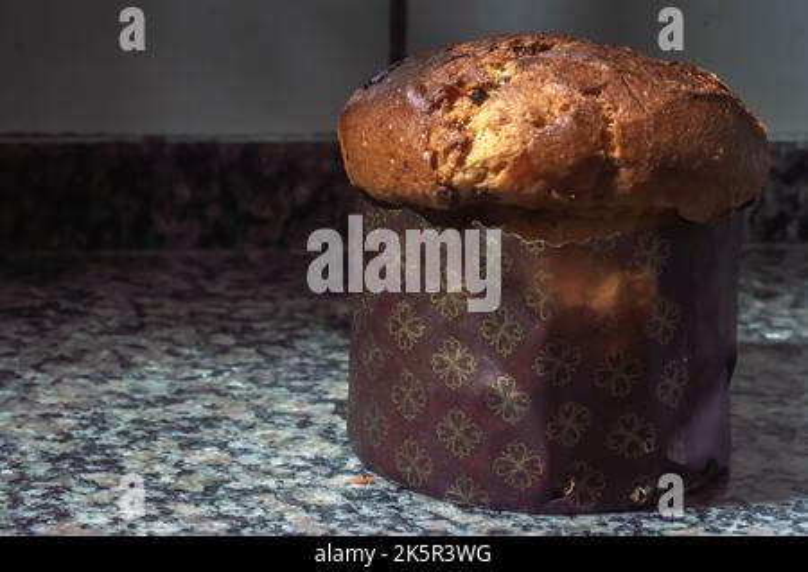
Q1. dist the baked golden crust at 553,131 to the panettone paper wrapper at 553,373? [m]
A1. I'd say 0.109 m.

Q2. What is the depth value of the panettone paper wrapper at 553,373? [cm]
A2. Its depth is about 117.5 cm.

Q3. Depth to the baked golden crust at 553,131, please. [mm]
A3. It's 1151 mm away.

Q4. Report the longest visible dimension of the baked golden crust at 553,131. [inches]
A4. 7.4 in, roughly.

